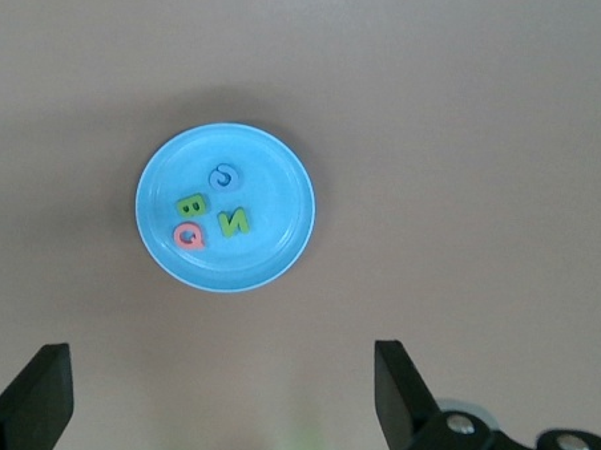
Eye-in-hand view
How far does the camera sit from the blue plate? No need to be exact. 23 inches.
I need the width of the blue plate. No need to be exact. 8 inches.
